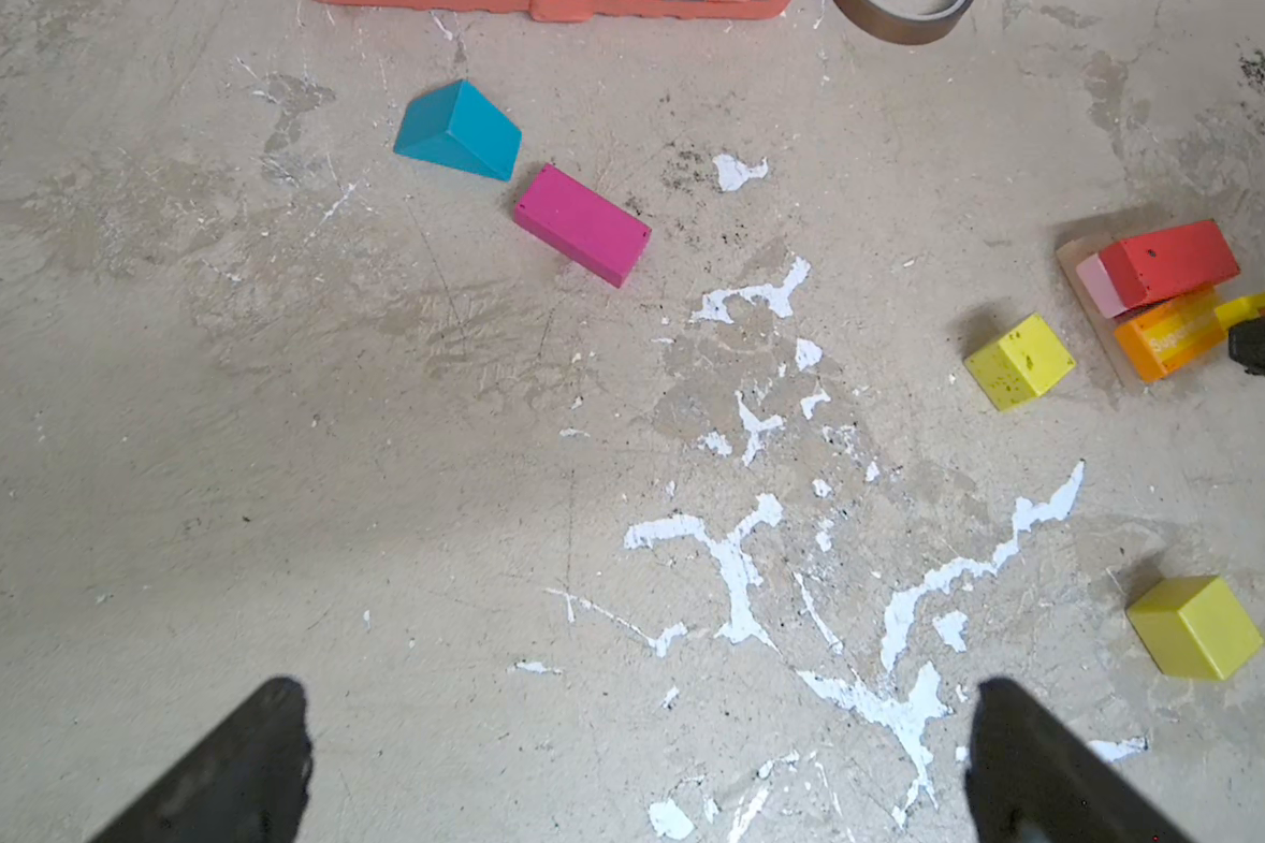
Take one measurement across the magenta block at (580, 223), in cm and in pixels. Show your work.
Real size ≈ 6.0 cm
Opposite edges: (527, 190), (637, 259)
Size in pixels = √((637 − 527)² + (259 − 190)²) = 130 px
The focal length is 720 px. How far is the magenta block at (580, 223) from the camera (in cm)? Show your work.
Distance from the camera = focal length × real size / size in pixels = 720 × 6.0 / 130 = 33.2 cm
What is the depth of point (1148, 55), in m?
0.464
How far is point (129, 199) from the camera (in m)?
0.324
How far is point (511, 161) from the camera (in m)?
0.359
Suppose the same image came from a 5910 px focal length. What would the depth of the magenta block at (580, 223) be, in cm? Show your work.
Distance from the camera = focal length × real size / size in pixels = 5910 × 6.0 / 130 = 272.8 cm
